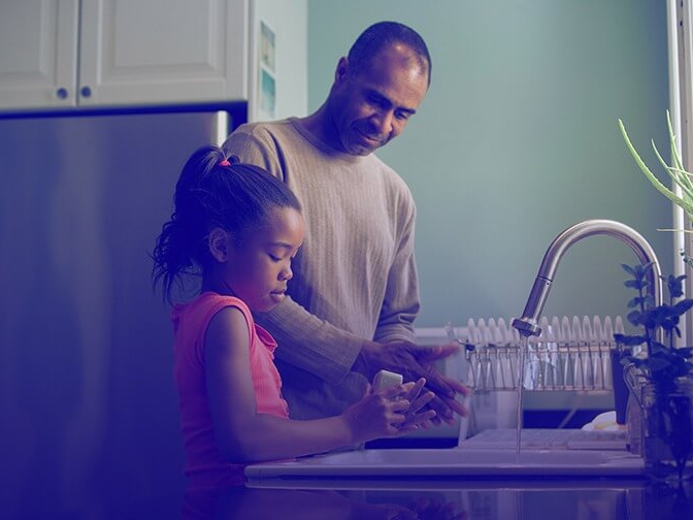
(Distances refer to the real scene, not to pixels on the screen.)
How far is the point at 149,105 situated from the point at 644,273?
169 centimetres

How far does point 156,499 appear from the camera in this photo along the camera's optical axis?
2.37 metres

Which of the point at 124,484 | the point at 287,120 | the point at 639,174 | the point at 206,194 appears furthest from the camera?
the point at 639,174

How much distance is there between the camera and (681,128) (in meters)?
2.46

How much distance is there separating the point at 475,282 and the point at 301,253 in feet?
3.59

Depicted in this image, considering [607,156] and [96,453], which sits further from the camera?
[607,156]

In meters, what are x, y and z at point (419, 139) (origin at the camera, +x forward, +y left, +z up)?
(3.05, -0.21, 0.34)

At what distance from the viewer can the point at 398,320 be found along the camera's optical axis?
2.06 m

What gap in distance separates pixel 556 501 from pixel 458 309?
2.18m

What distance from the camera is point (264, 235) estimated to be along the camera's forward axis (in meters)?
1.48

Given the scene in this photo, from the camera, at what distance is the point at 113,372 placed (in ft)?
8.17

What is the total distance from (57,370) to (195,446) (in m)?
1.35

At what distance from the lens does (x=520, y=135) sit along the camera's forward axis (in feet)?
9.84

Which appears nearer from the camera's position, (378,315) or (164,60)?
(378,315)

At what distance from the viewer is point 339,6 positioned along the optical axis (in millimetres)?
3131

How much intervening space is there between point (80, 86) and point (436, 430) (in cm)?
120

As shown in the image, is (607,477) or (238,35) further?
(238,35)

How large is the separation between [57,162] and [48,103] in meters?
0.16

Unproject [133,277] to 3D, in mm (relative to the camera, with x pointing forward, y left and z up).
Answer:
(2501, 495, -40)

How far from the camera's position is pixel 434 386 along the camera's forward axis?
163 centimetres

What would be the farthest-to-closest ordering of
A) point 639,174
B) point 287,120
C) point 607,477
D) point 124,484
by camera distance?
1. point 639,174
2. point 124,484
3. point 287,120
4. point 607,477

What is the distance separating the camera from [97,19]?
2.63 m

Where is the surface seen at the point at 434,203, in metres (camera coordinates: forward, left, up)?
(3.02, -0.25, 0.16)
